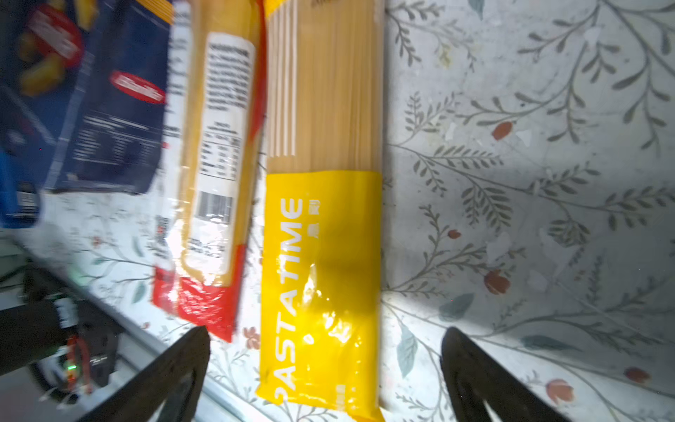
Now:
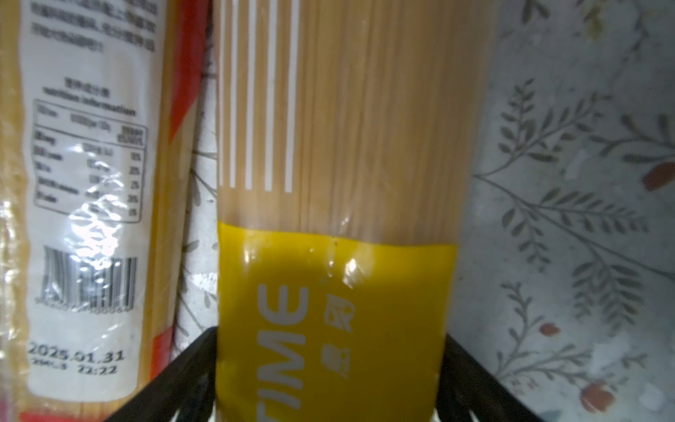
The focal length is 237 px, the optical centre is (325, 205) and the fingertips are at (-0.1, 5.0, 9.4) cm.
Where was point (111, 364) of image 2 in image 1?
[219, 252]
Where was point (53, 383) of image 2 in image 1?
[196, 260]
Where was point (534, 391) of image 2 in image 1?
[452, 279]
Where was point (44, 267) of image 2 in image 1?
[199, 201]
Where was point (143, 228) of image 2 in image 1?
[236, 183]
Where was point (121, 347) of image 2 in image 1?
[224, 244]
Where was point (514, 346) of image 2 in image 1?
[433, 247]
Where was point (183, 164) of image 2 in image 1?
[254, 158]
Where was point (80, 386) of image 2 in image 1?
[206, 263]
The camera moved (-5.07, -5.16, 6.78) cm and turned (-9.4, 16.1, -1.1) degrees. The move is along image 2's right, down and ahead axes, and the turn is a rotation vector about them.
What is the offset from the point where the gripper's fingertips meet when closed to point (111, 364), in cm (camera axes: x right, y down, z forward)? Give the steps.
Match in image 1: (219, 252)
Lens distortion: small
Without the rotation = (219, 252) rotated by (9.4, -16.1, 1.1) degrees = (127, 214)
Disparity in y = 214 − 364 = -150 px
Pixels from centre = 214 − 205 = 9 px
Depth = (focal length × move down − pixels from centre × move ahead) ÷ disparity = (237 × (-5.16) − 9 × 6.78) ÷ (-150) = (-1222.92 − 61.02) ÷ (-150) = -1283.94 ÷ (-150) = 8.6 cm
Right of the camera ≈ -7.8 cm
Down from the camera ≈ 5.4 cm
Offset = (right, down, depth) − fingertips = (-7.8, 5.4, 8.6) − (-0.1, 5.0, 9.4) = (-7.7, 0.4, -0.8) cm
Between the fingers? no
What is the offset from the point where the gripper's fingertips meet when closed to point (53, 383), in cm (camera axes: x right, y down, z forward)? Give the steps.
Match in image 1: (196, 260)
Lens distortion: small
Without the rotation = (196, 260) rotated by (9.4, -16.1, 1.1) degrees = (95, 224)
Disparity in y = 224 − 383 = -159 px
Pixels from centre = 224 − 205 = 19 px
Depth = (focal length × move down − pixels from centre × move ahead) ÷ disparity = (237 × (-5.16) − 19 × 6.78) ÷ (-159) = (-1222.92 − 128.82) ÷ (-159) = -1351.74 ÷ (-159) = 8.5 cm
Right of the camera ≈ -9.8 cm
Down from the camera ≈ 6.0 cm
Offset = (right, down, depth) − fingertips = (-9.8, 6.0, 8.5) − (-0.1, 5.0, 9.4) = (-9.7, 1.0, -0.9) cm
Between the fingers? no
